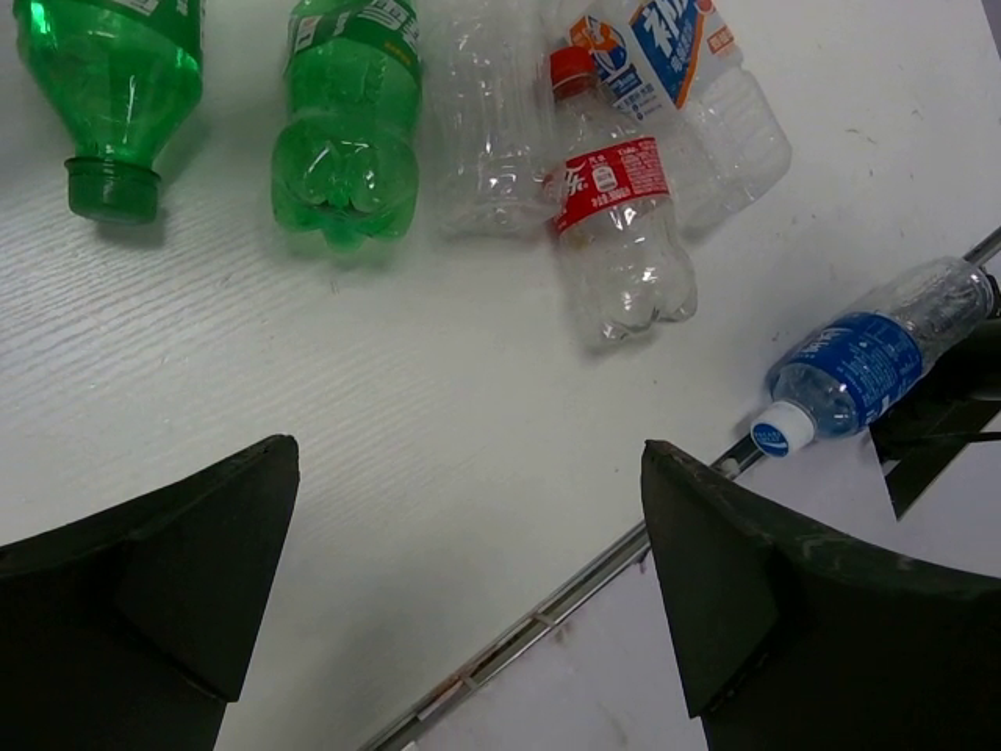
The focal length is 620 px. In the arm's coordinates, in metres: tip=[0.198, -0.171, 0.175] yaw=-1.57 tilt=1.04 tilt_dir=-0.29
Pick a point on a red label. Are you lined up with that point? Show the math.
Red label: at (613, 176)
Spot straight below the gripper: (331, 442)
Gap right in the image ≈ 0.126 m
Gap up in the image ≈ 0.135 m
Image right, in the arm's axes = (cos(yaw), sin(yaw)) = (cos(-1.57), sin(-1.57)) = (0.001, -1.000)
Image up, in the arm's axes = (-sin(yaw), cos(yaw)) = (1.000, 0.001)
Move = gap right × image right + gap up × image up = 0.126 × (0.001, -1.000) + 0.135 × (1.000, 0.001) = (0.135, -0.126) m
Goal = tip + move = (0.198, -0.171) + (0.135, -0.126) = (0.333, -0.297) m
Length of the move = √(0.135² + (-0.126)²) = 0.185 m
Lined up (within 0.02 m)? 0.185 ≥ 0.02, so no
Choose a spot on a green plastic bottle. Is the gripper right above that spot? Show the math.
Green plastic bottle: at (341, 163)
Spot straight below the gripper: (331, 442)
Gap right in the image ≈ -0.013 m
Gap up in the image ≈ 0.110 m
Image right, in the arm's axes = (cos(yaw), sin(yaw)) = (cos(-1.57), sin(-1.57)) = (0.001, -1.000)
Image up, in the arm's axes = (-sin(yaw), cos(yaw)) = (1.000, 0.001)
Move = gap right × image right + gap up × image up = -0.013 × (0.001, -1.000) + 0.110 × (1.000, 0.001) = (0.110, 0.013) m
Goal = tip + move = (0.198, -0.171) + (0.110, 0.013) = (0.308, -0.158) m
Length of the move = √(0.110² + 0.013²) = 0.111 m
Lined up (within 0.02 m)? 0.111 ≥ 0.02, so no
